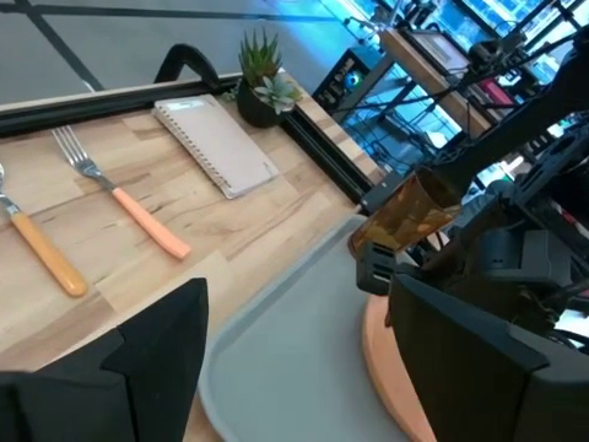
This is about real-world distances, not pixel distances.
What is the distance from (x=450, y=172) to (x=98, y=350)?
0.611 metres

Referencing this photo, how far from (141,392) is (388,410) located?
47.7cm

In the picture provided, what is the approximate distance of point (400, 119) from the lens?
310.6 centimetres

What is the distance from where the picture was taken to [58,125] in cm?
45.0

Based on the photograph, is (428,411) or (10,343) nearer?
(428,411)

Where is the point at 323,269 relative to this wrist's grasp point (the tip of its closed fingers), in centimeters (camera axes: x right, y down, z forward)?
(3.9, 5.0, 47.0)

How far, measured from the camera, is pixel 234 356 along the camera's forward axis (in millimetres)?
408

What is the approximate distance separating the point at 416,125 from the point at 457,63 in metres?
0.985

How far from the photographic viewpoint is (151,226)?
441 millimetres

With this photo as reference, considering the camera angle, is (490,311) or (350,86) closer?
(490,311)

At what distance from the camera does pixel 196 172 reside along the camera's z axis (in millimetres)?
547

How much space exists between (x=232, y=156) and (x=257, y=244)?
0.499 feet

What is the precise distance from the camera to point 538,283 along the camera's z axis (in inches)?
10.53

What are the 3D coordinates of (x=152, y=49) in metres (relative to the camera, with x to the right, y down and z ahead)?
(-0.879, -1.059, 2.392)

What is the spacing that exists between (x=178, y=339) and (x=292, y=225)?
20.73 inches

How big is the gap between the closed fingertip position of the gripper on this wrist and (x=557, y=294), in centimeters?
23.3

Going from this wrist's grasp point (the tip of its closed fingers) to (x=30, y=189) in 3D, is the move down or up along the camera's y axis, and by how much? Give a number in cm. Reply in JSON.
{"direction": "up", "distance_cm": 5.2}

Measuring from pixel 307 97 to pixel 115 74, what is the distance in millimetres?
1570

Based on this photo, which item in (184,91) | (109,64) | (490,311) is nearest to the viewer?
(490,311)

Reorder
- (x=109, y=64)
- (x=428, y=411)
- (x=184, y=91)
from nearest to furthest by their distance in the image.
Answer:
(x=428, y=411) → (x=184, y=91) → (x=109, y=64)

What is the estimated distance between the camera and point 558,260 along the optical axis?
0.276 metres

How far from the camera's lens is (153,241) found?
437mm

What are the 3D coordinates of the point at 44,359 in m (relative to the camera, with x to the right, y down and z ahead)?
(-0.204, 0.113, 0.306)

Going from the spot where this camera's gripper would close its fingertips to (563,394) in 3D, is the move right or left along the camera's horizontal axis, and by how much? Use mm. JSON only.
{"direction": "right", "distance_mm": 34}

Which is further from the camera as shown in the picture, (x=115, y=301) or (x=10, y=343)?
(x=115, y=301)

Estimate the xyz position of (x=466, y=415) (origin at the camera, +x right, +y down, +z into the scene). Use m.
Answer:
(0.032, 0.036, 0.075)

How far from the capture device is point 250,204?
1.885 feet
